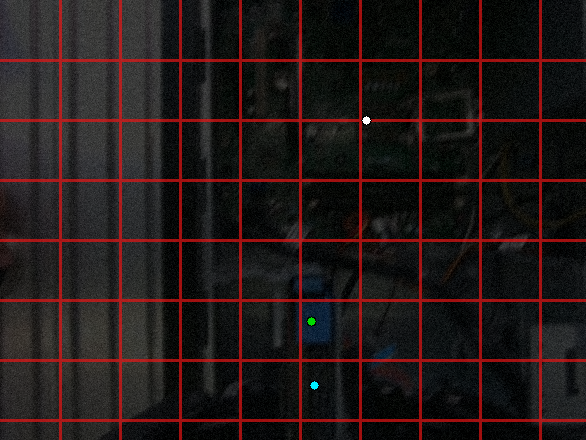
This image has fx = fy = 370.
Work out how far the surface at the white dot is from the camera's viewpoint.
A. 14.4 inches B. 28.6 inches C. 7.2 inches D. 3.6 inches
A
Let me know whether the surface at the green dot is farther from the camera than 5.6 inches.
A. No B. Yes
B
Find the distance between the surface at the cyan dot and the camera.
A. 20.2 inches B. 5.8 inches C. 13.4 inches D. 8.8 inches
D
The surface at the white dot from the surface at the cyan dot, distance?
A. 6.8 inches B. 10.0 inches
B
